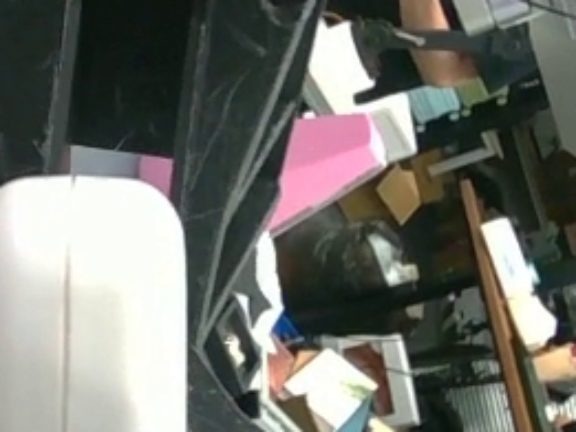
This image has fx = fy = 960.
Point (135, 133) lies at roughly 0.20 m from the camera.
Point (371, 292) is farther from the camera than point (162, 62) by 3.58 m.
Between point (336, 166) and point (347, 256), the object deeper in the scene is point (347, 256).
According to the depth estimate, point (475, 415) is 4.08 m from the camera.
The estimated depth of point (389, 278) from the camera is 3.78 m.
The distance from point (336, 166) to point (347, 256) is 2.99 m.
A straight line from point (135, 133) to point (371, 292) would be 3.60 m long.
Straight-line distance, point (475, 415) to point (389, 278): 0.75 m.
